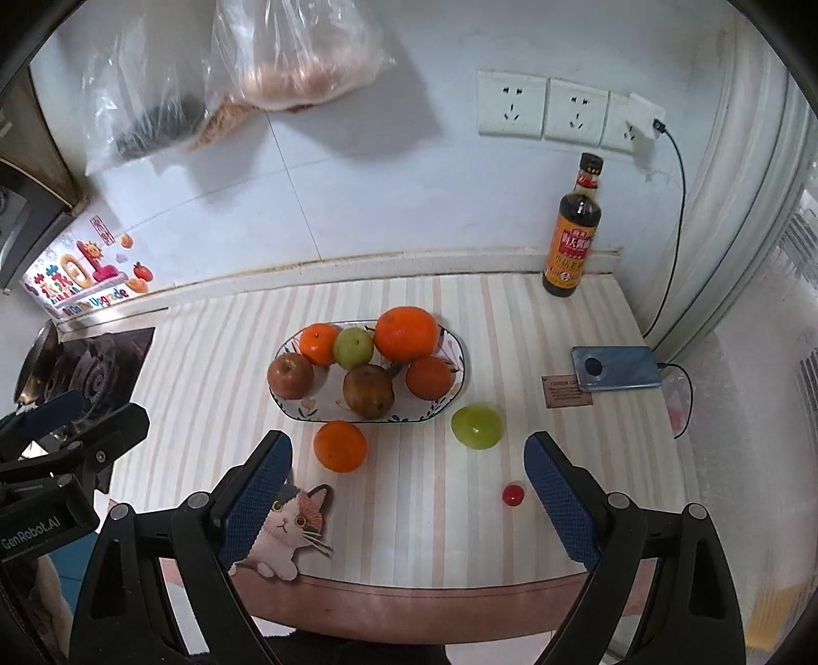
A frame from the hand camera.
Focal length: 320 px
Which side of the brown card at (561, 391), left or right in the camera view, faces away from the red apple at (291, 375)? Format: JSON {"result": "right"}
On a mirror-reversed display of this view, which side of the green apple at (353, 347) would the brown card at (561, 391) show up on, left or right? Format: JSON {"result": "left"}
